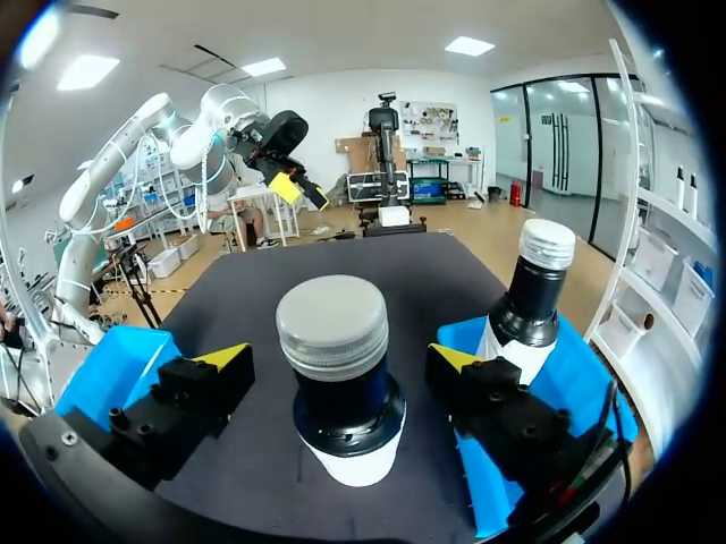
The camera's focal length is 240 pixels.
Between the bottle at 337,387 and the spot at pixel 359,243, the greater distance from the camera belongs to the spot at pixel 359,243.
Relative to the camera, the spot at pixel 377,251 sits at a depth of 57.5 centimetres.
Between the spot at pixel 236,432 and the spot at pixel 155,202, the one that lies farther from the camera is the spot at pixel 155,202.
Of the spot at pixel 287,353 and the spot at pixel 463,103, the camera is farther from the spot at pixel 463,103.
